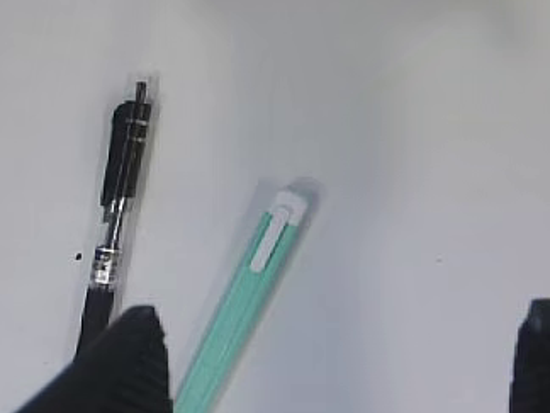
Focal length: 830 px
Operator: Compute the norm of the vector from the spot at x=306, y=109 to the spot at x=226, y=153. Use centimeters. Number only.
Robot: 4.1
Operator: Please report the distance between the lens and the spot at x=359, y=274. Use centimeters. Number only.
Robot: 36.2
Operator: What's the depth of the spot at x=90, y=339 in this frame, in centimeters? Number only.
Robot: 38.0
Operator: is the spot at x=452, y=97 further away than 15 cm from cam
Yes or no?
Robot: yes
